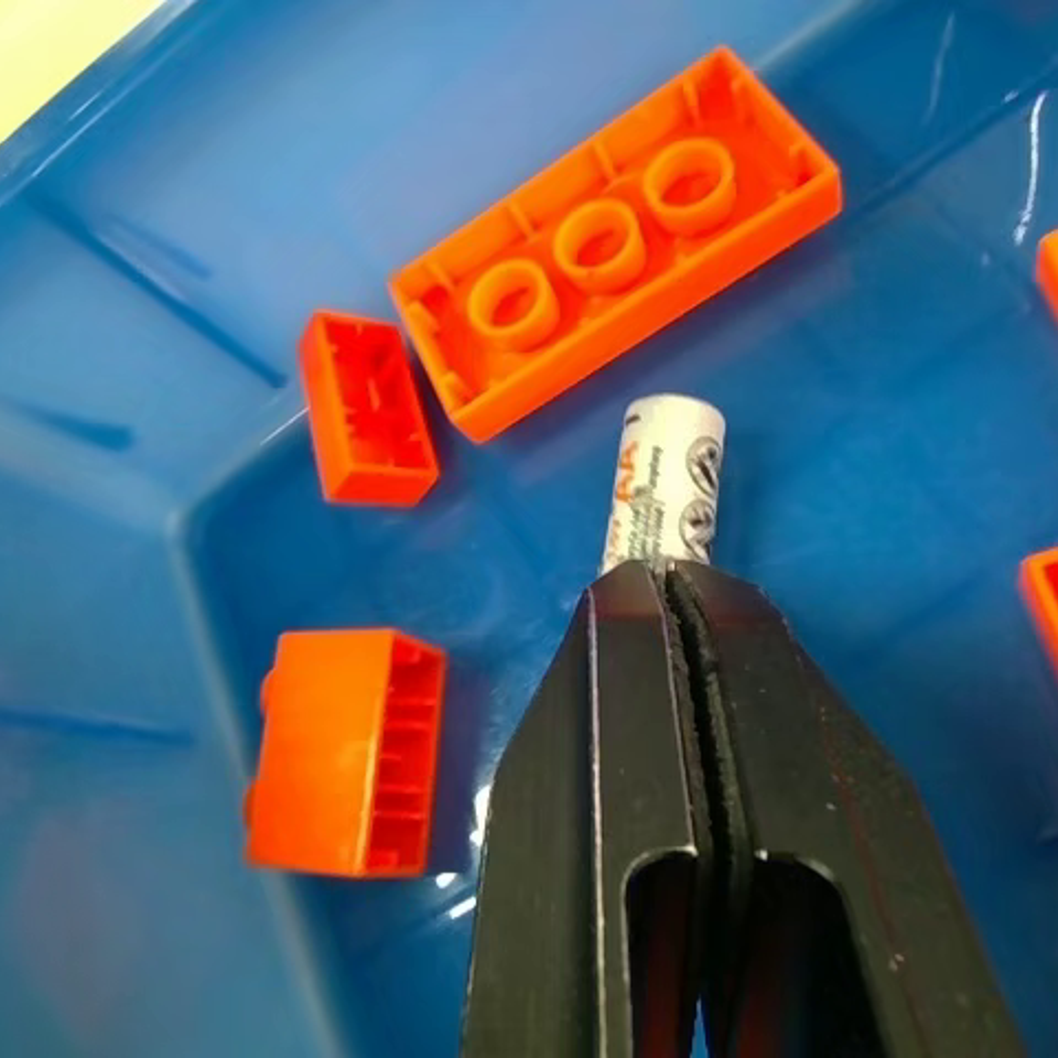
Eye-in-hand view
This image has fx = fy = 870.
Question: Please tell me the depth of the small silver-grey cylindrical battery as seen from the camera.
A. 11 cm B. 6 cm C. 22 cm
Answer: A

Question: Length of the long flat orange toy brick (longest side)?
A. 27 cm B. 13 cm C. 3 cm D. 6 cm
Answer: D

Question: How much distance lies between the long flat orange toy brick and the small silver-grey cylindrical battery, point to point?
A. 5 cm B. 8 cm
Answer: A

